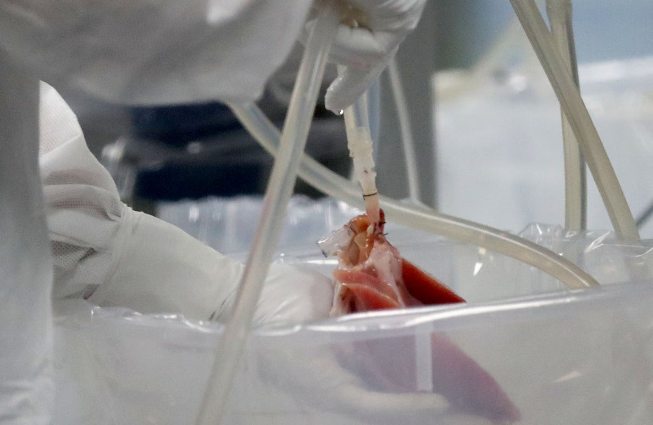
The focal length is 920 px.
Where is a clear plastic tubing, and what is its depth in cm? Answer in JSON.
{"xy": [418, 211], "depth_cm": 85.0}
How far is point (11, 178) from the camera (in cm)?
64.6
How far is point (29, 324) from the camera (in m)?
0.647
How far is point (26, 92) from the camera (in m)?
0.647
